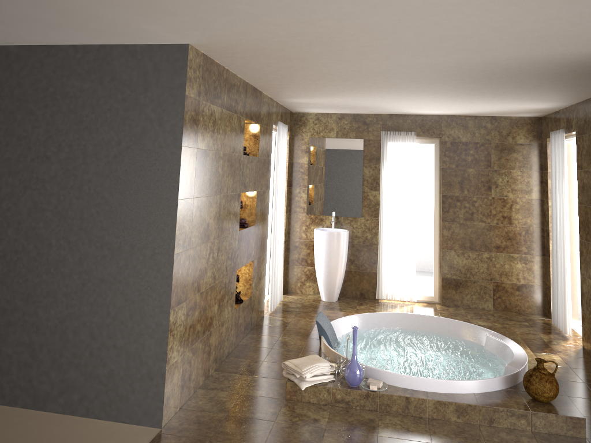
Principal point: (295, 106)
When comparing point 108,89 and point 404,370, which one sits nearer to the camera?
point 108,89

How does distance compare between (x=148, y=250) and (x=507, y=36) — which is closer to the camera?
(x=507, y=36)

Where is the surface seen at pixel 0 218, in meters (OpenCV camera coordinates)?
(-2.10, 0.80, 3.56)

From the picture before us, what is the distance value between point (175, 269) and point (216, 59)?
159cm

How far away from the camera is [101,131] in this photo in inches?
138

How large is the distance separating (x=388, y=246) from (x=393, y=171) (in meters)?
1.00

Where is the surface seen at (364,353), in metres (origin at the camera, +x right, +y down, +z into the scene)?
(0.61, 2.18, 4.41)

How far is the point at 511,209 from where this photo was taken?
21.3 ft

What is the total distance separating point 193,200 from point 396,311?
3.71m

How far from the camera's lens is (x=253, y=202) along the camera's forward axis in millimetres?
5302

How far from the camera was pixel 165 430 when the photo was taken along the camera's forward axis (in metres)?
3.13

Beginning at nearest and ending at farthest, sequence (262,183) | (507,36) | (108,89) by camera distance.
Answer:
(507,36), (108,89), (262,183)

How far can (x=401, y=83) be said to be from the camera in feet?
15.2

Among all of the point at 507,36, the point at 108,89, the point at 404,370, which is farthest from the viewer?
the point at 404,370

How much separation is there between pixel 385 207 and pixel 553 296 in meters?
2.19

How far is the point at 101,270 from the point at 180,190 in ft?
2.49

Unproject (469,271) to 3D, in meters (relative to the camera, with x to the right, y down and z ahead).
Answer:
(2.26, 2.14, 6.47)

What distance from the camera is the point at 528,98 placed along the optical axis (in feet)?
17.0

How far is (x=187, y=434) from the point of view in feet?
10.2

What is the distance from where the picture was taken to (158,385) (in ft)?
10.5

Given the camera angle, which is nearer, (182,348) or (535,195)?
(182,348)

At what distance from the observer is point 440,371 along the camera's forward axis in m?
4.07

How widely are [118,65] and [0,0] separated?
957mm
